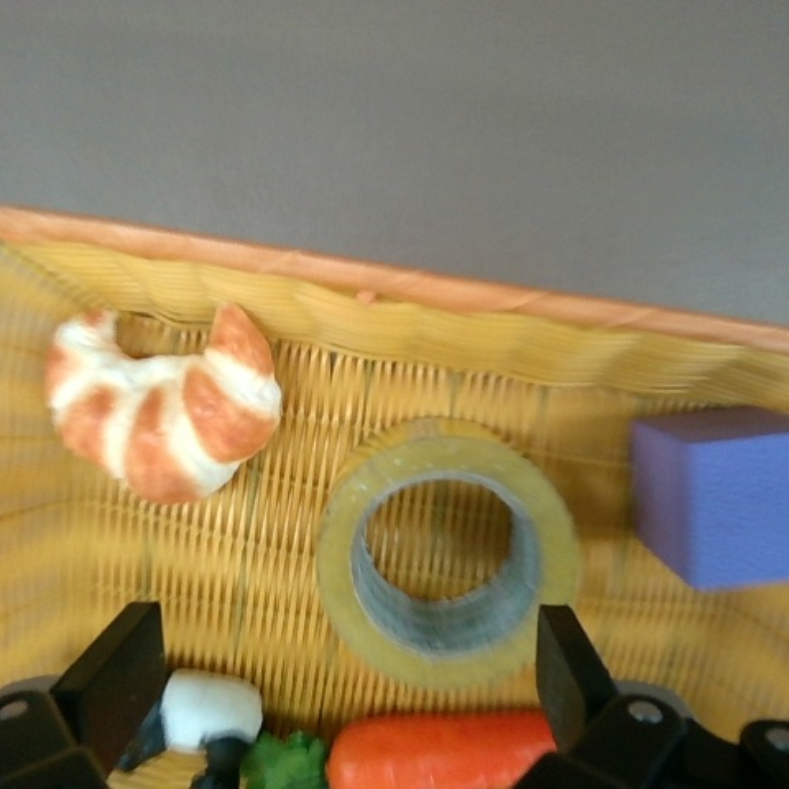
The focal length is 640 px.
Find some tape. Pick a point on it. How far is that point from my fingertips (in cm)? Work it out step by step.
Where the fingertips would meet: pixel (349, 642), depth ≈ 16.4 cm
Tape: pixel (470, 640), depth ≈ 28.1 cm
Forward = object depth − fingertip depth = 28.1 − 16.4 = 11.7 cm
Right of the fingertips ≈ 4.6 cm
Down from the fingertips ≈ 4.3 cm
Distance = √(forward² + right² + down²) = √(11.7² + 4.6² + 4.3²) = 13.3 cm
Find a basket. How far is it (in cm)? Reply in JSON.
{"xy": [40, 546], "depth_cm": 29.6}
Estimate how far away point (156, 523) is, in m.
0.314
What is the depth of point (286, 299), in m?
0.265
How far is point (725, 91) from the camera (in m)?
0.293
